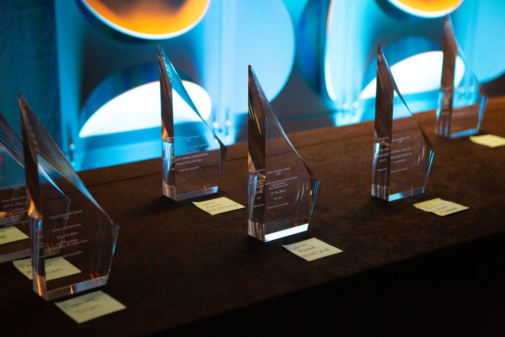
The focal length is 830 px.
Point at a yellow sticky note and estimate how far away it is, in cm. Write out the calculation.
Pixel: (90, 306)
Edges: (60, 309), (126, 306)
Size in pixels = √((126 − 60)² + (309 − 306)²) = 66 px
Real size ≈ 7.7 cm
Depth = focal length × real size / size in pixels = 830 × 7.7 / 66 = 96.8 cm
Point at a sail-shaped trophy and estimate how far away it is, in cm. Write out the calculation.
Pixel: (61, 218)
Edges: (20, 96), (83, 290)
Size in pixels = √((83 − 20)² + (290 − 96)²) = 204 px
Real size ≈ 24.3 cm
Depth = focal length × real size / size in pixels = 830 × 24.3 / 204 = 98.9 cm
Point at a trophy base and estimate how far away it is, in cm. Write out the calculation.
Pixel: (70, 288)
Edges: (38, 295), (106, 281)
Size in pixels = √((106 − 38)² + (295 − 281)²) = 69 px
Real size ≈ 8.3 cm
Depth = focal length × real size / size in pixels = 830 × 8.3 / 69 = 99.8 cm
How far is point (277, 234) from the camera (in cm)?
116.5
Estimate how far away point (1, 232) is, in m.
1.140
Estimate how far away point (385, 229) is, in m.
1.191
